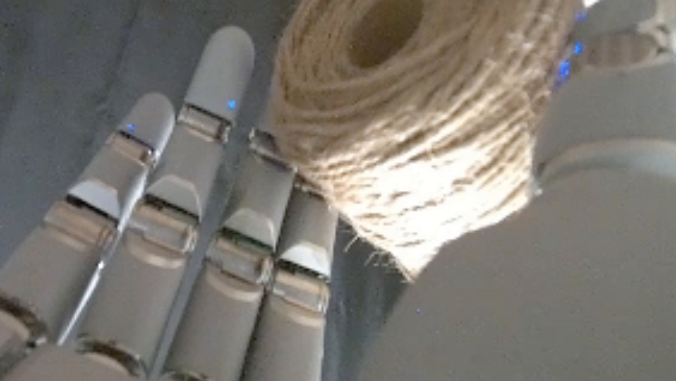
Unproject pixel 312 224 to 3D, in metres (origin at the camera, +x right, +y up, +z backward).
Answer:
(-0.007, -0.008, -0.133)

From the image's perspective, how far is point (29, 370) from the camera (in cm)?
6.3

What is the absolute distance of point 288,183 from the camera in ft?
0.440

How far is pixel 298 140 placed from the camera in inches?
4.73

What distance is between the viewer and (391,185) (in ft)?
0.379

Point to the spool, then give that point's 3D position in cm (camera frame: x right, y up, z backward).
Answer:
[432,61], at (1.7, 2.2, -11.1)

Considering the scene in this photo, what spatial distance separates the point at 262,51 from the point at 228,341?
59.3 centimetres

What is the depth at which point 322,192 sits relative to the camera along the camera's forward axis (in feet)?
0.446

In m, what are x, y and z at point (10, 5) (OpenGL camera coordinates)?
(-0.303, 0.159, -0.463)

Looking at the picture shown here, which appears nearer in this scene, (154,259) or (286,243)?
(154,259)

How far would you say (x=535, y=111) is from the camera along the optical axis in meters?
0.112

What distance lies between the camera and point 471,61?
10.9 centimetres

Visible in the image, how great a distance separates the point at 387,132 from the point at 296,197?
3.4 cm

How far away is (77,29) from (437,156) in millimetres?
506

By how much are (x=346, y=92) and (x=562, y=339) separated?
0.070 metres

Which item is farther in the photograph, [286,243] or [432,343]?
[286,243]

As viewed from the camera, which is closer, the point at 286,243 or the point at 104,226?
the point at 104,226

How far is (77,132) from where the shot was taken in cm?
53.1
